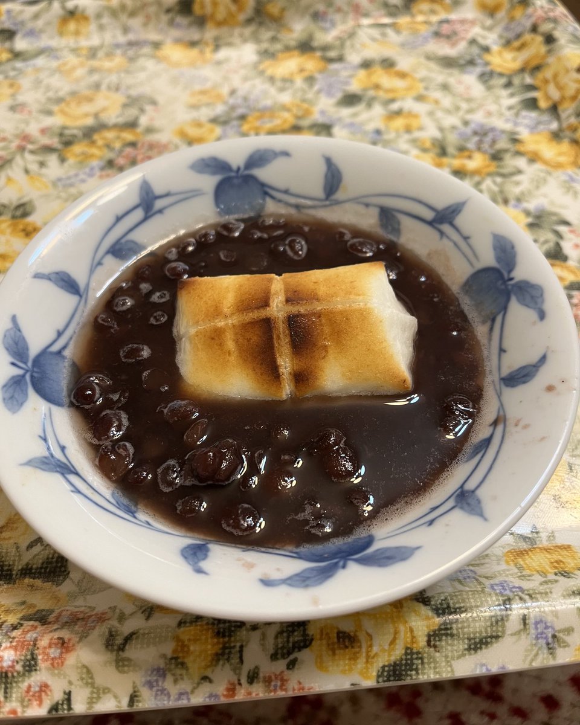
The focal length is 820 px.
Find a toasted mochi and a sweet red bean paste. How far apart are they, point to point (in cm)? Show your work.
Toasted mochi: at (295, 333), depth ≈ 22.0 cm
Sweet red bean paste: at (271, 438), depth ≈ 21.2 cm
Gap in the image plane ≈ 2.8 cm
Depth gap = 22.0 - 21.2 = 0.8 cm
Distance = sqrt(gap in the image plane^2 + depth gap^2) = sqrt(2.8^2 + 0.8^2) = 2.9 cm
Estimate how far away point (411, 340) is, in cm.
23.1
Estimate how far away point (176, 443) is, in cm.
21.3
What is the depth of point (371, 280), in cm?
22.9
